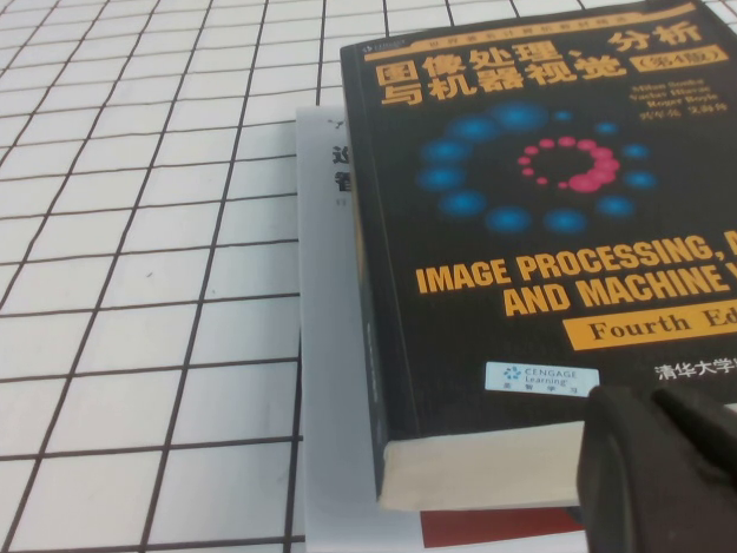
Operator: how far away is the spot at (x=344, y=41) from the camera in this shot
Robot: Roughly 53.6 centimetres
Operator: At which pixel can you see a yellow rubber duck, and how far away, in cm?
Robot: No yellow rubber duck in this image
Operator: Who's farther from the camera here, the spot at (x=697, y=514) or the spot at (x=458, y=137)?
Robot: The spot at (x=458, y=137)
